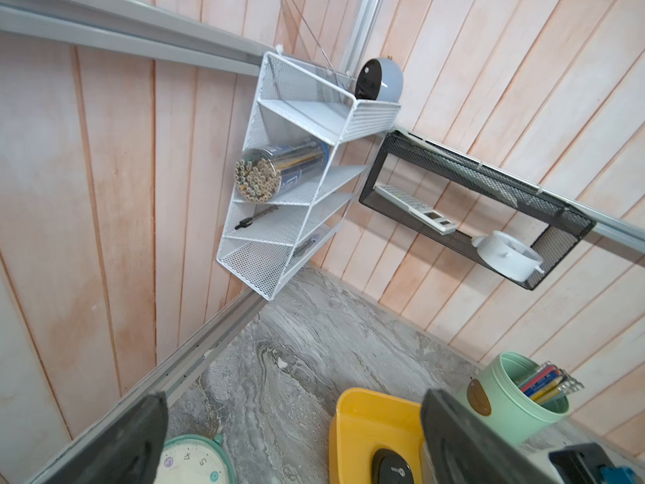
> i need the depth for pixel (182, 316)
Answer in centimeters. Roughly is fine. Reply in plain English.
The camera sees pixel (182, 316) at a depth of 46 cm.
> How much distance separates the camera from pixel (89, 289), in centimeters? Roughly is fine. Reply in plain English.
The z-distance from the camera to pixel (89, 289) is 27 cm.
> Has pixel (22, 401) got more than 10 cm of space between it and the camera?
yes
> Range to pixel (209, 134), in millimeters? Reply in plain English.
The camera is separated from pixel (209, 134) by 338 mm.
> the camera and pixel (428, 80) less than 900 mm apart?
yes
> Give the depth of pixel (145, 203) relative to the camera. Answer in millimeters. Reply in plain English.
Pixel (145, 203) lies at roughly 292 mm from the camera.
